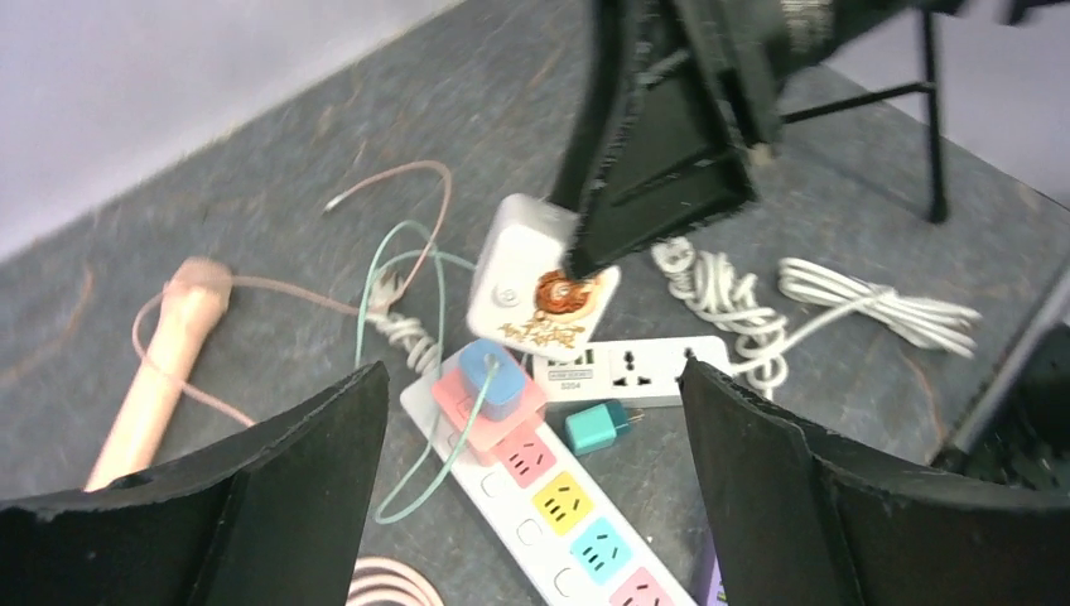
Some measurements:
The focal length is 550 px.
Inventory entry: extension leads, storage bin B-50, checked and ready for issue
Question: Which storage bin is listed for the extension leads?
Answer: Bin B-50

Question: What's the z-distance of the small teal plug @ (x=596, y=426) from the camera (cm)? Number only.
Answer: 41.2

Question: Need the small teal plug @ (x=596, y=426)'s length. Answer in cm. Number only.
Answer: 5.1

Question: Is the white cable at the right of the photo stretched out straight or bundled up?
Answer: It is bundled up.

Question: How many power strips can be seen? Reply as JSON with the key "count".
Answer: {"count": 2}

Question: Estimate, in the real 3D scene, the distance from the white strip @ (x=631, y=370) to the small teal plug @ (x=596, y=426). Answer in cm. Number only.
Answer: 5.7

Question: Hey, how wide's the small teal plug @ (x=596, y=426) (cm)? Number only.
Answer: 3.2

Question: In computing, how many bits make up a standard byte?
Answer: Eight bits

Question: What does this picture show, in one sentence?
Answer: A black gripper holds a white box-like object over a dark grey surface scattered with power strips, plugs and cords.

